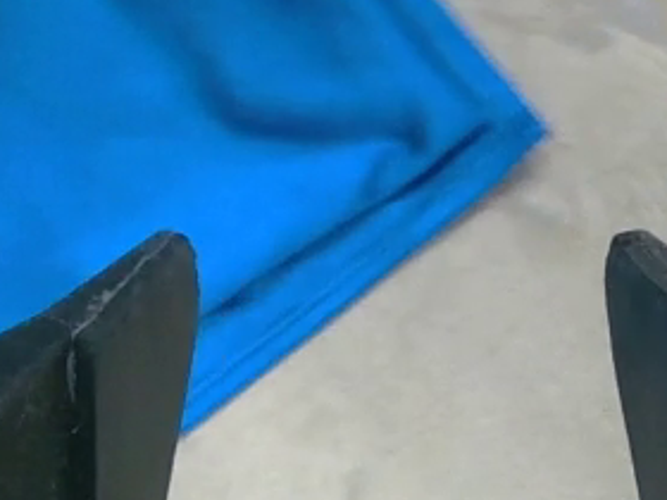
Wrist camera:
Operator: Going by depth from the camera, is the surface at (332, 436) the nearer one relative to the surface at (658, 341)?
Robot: No.
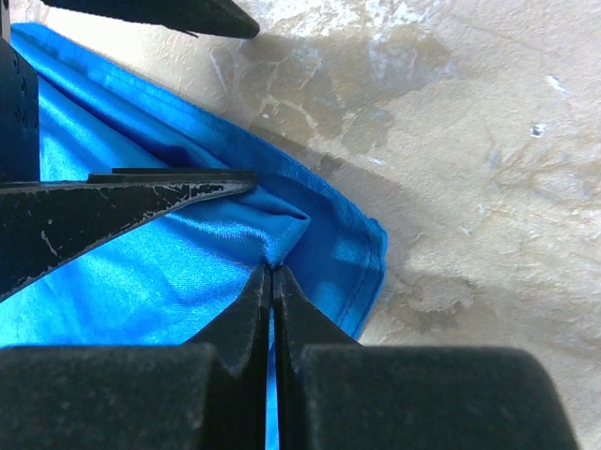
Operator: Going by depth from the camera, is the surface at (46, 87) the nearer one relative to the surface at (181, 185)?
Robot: No.
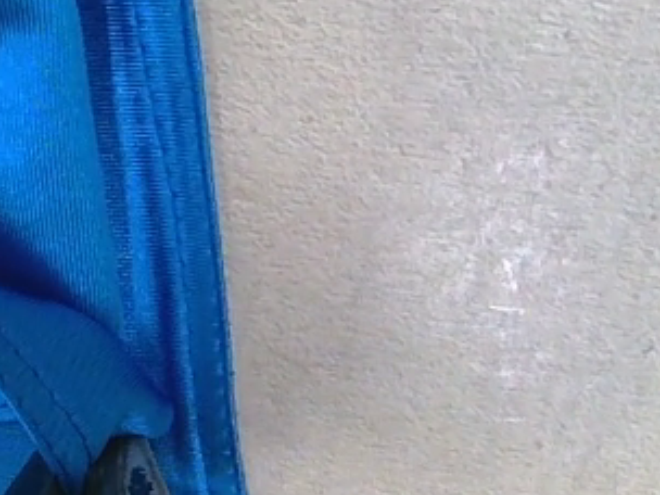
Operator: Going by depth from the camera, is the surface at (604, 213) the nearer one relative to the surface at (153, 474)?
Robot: No.
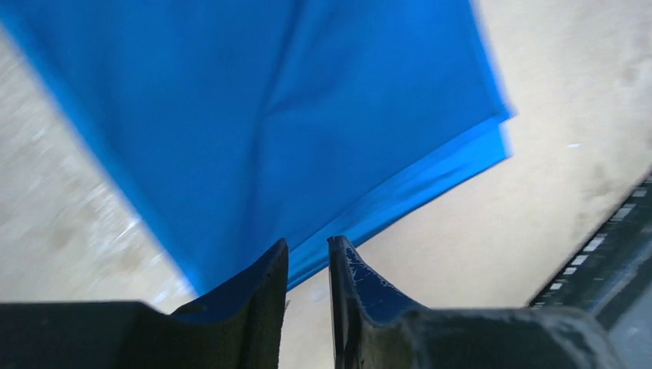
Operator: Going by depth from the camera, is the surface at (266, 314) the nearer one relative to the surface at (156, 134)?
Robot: Yes.
